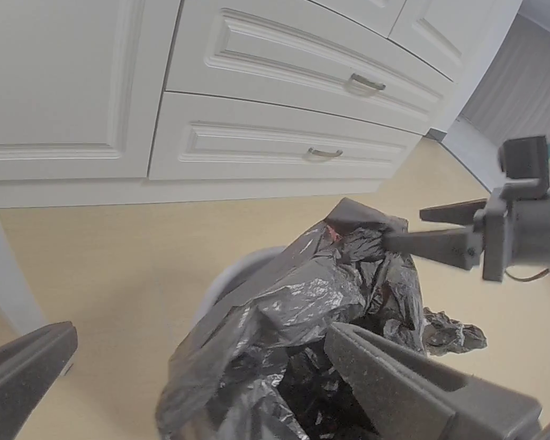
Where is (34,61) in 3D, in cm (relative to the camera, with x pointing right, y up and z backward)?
(-28.7, 19.8, -21.7)

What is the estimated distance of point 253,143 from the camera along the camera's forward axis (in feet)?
1.716

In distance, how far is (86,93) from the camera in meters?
0.290

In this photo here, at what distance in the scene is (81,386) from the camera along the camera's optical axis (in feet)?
0.913

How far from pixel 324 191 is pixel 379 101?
0.301 m

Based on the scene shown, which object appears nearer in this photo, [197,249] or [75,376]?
[75,376]

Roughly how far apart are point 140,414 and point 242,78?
1.688ft

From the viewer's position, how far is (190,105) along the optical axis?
0.392 m

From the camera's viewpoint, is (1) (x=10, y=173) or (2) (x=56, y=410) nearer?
(2) (x=56, y=410)

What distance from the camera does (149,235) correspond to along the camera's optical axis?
0.484 meters

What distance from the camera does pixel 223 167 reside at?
0.535 m

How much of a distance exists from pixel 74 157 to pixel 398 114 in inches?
29.22

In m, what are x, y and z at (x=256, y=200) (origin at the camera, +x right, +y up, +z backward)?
(-0.045, 0.049, -0.687)

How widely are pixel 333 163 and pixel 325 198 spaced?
14.2 centimetres

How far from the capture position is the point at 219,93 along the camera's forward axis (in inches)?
15.76

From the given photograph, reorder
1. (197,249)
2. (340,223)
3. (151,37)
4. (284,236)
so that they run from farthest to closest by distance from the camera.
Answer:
(284,236), (197,249), (151,37), (340,223)

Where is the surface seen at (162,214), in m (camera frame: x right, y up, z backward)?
(-0.228, 0.009, -0.531)

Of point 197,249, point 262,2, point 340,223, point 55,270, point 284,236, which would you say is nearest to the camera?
point 340,223

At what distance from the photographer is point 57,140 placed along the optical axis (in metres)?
0.315

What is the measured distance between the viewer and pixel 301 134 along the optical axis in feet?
1.871

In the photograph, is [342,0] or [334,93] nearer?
[342,0]

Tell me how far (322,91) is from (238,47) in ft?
0.663

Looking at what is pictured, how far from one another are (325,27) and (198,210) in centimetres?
43.3
